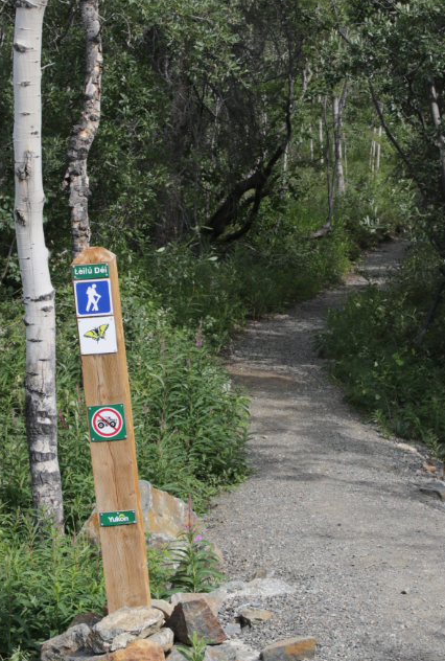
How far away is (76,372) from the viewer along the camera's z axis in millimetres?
7880

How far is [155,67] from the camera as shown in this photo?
1112 centimetres

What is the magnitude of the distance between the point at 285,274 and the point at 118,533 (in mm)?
11612

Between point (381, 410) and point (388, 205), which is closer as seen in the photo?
point (381, 410)

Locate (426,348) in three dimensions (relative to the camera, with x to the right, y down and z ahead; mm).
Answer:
(2719, 243, 11127)

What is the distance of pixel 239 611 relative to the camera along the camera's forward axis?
5113 mm

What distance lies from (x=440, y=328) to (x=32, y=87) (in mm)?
8030

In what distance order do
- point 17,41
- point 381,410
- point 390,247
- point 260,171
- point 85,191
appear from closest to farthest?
point 17,41, point 85,191, point 381,410, point 260,171, point 390,247

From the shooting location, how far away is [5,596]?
477 cm

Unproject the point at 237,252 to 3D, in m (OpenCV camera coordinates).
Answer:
(0.29, -1.45, 15.78)

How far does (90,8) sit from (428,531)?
16.6ft

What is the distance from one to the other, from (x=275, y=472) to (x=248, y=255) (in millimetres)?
8982

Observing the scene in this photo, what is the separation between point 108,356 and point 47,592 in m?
1.41

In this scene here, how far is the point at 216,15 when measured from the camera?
382 inches

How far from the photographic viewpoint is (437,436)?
28.5 feet

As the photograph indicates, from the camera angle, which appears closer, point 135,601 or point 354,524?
point 135,601

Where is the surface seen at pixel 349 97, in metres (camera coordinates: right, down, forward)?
(3.43, -6.27, 22.71)

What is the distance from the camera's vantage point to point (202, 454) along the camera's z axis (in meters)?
7.37

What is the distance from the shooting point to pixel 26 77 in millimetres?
5441

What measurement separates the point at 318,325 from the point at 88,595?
370 inches

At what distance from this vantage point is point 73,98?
379 inches

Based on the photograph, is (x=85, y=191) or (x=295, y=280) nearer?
(x=85, y=191)

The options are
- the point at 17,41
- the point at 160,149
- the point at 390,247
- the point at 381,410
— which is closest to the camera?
the point at 17,41
